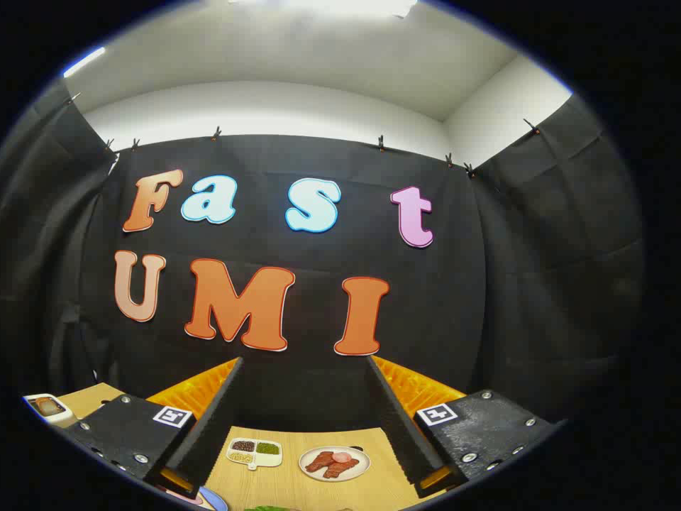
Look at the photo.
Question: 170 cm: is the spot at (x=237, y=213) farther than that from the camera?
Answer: no

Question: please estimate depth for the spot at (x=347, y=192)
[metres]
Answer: 0.858 m

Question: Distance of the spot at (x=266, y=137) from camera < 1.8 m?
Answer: yes

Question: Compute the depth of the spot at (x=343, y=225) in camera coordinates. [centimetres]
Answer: 82.4 cm

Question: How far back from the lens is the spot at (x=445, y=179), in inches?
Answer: 38.2 in

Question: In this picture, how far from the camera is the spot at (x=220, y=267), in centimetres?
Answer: 73.3 cm

